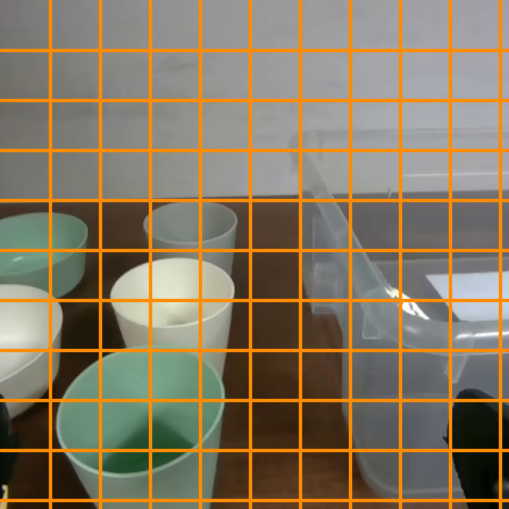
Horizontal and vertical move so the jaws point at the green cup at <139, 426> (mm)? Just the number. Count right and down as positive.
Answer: (-56, +133)
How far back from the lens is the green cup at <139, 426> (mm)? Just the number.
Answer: 265
